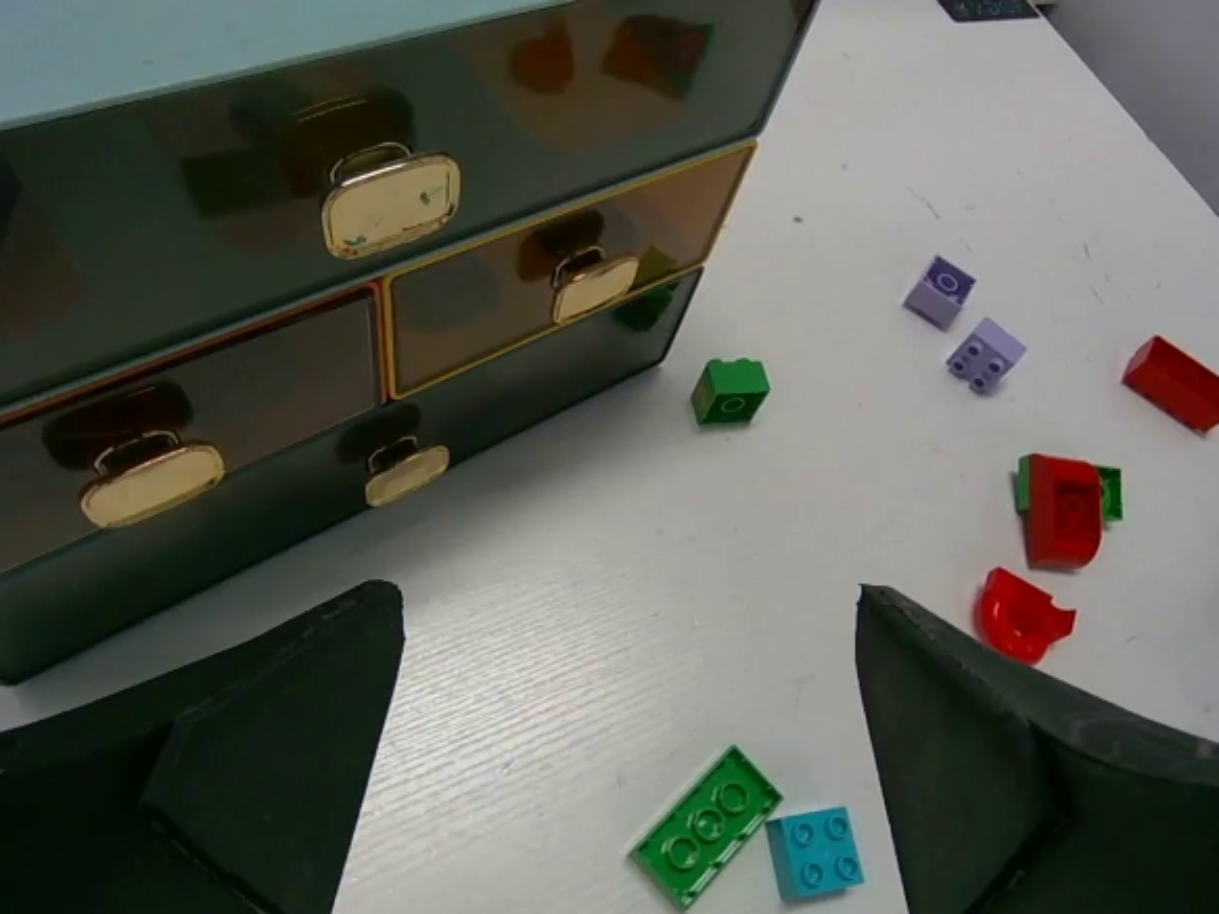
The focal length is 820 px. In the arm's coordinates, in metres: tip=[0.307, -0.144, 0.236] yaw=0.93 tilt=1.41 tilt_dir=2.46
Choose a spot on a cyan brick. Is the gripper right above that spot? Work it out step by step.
Cyan brick: pixel (816, 852)
Going straight down, the gripper lands at: (502, 812)
Offset right in the image ≈ 0.131 m
Offset up in the image ≈ -0.012 m
Image right, in the arm's axes = (cos(yaw), sin(yaw)) = (cos(0.93), sin(0.93)) = (0.598, 0.802)
Image up, in the arm's axes = (-sin(yaw), cos(yaw)) = (-0.802, 0.598)
Move = offset right × image right + offset up × image up = 0.131 × (0.598, 0.802) + (-0.012) × (-0.802, 0.598) = (0.088, 0.098) m
New position = tip + move = (0.307, -0.144) + (0.088, 0.098) = (0.395, -0.046) m
Distance to move = √(0.088² + 0.098²) = 0.132 m
Lined up (within 0.02 m)? 0.132 ≥ 0.02, so no
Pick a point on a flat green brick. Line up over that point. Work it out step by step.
Flat green brick: pixel (707, 827)
Going straight down, the gripper lands at: (502, 812)
Offset right in the image ≈ 0.086 m
Offset up in the image ≈ -0.002 m
Image right, in the arm's axes = (cos(yaw), sin(yaw)) = (cos(0.93), sin(0.93)) = (0.598, 0.802)
Image up, in the arm's axes = (-sin(yaw), cos(yaw)) = (-0.802, 0.598)
Move = offset right × image right + offset up × image up = 0.086 × (0.598, 0.802) + (-0.002) × (-0.802, 0.598) = (0.053, 0.068) m
New position = tip + move = (0.307, -0.144) + (0.053, 0.068) = (0.360, -0.076) m
Distance to move = √(0.053² + 0.068²) = 0.086 m
Already lined up (within 0.02 m)? 0.086 ≥ 0.02, so no
